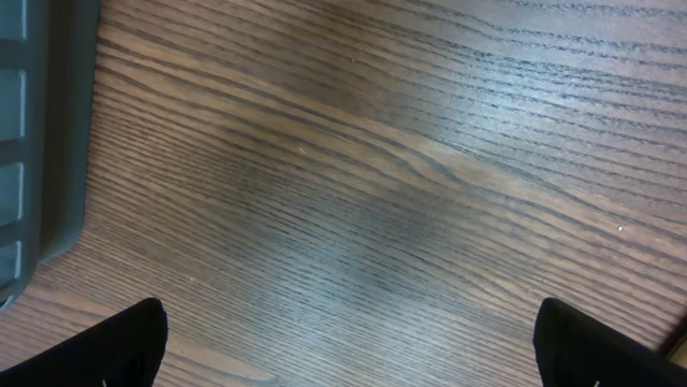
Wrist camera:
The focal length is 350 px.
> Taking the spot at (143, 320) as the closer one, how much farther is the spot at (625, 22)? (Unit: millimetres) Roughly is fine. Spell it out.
forty-eight millimetres
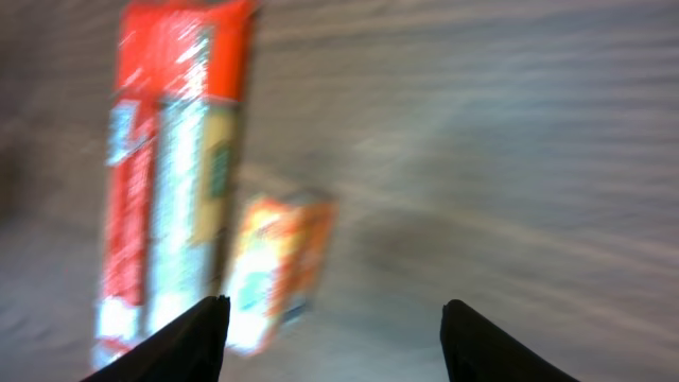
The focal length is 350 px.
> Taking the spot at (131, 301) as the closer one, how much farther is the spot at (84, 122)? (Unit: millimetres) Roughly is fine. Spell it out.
sixty-two millimetres
